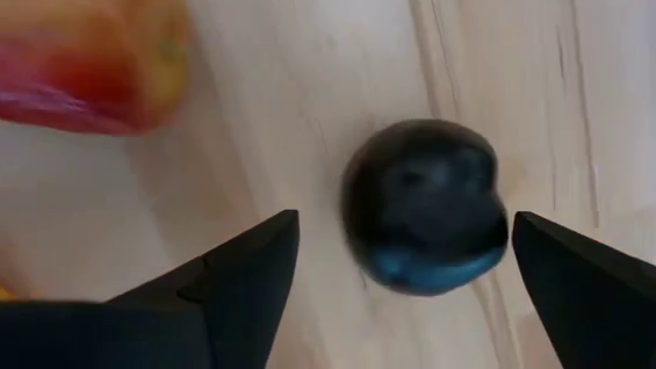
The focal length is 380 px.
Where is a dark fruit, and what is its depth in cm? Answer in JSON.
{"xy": [424, 211], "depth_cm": 10.3}
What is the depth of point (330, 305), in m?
0.154
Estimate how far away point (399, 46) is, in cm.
14.1
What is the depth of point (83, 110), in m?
0.084
